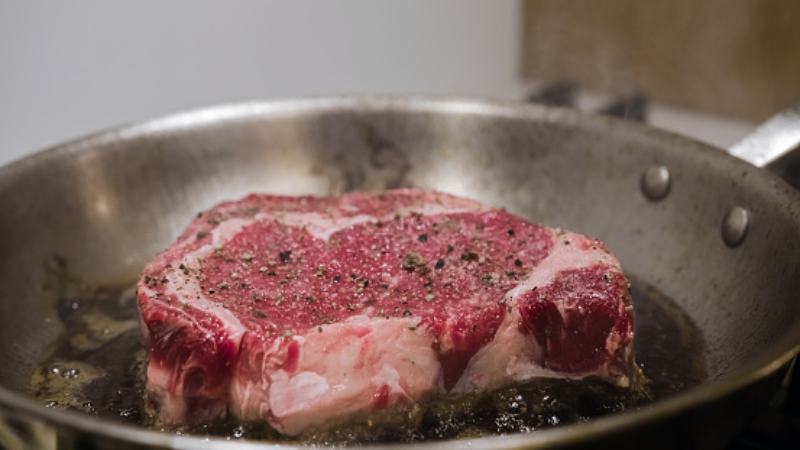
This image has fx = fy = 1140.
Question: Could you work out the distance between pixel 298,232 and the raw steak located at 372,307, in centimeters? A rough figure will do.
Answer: About 6 centimeters

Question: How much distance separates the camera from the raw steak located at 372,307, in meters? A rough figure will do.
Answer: About 0.35 meters

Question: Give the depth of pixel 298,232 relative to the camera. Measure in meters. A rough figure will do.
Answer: About 0.39 meters

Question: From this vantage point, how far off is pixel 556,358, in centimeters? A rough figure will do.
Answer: About 35 centimeters

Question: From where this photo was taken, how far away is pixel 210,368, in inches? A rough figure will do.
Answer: About 13 inches

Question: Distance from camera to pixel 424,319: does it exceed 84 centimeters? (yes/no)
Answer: No

